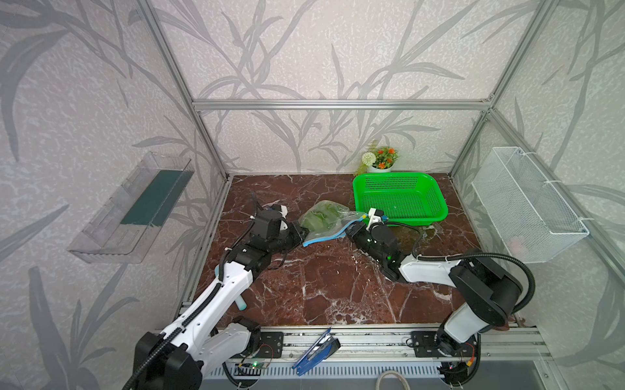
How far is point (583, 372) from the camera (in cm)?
64.0
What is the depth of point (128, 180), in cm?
67.7
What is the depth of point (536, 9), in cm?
74.0
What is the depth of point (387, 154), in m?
1.069
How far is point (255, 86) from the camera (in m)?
0.921
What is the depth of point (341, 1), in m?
0.730
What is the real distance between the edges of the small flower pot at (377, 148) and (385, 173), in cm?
11.8
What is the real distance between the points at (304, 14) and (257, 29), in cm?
16.1
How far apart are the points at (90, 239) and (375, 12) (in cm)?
100.4
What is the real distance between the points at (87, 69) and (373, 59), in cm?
80.8
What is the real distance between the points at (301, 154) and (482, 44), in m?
0.817
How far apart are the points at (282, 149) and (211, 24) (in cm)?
53.1
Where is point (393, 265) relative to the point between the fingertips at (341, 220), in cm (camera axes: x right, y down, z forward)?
13.6, 10.9, -18.3
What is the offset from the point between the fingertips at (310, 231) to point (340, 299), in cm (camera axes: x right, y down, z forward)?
10.0, 24.8, 5.3
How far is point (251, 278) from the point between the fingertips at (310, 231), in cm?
28.4
